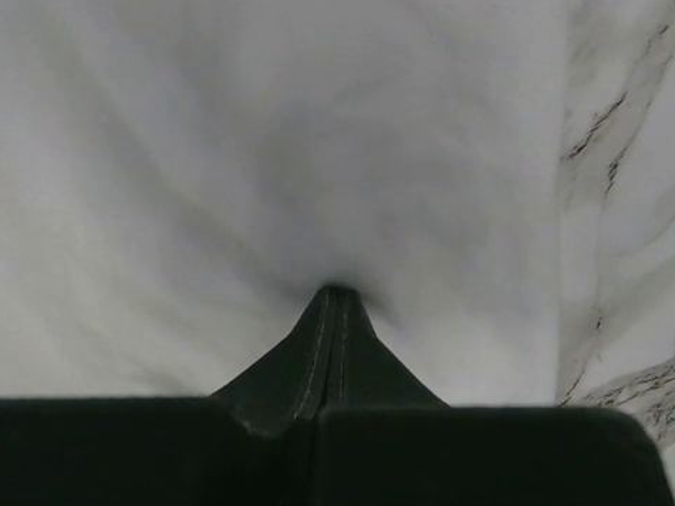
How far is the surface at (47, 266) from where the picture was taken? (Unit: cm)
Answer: 14.5 centimetres
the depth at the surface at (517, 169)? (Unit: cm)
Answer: 12.4 centimetres
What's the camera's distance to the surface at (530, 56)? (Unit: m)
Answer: 0.107 metres
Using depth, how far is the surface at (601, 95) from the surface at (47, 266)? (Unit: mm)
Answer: 138 millimetres
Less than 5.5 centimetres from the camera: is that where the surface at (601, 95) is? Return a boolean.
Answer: false
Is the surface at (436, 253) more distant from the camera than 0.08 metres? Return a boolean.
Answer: true
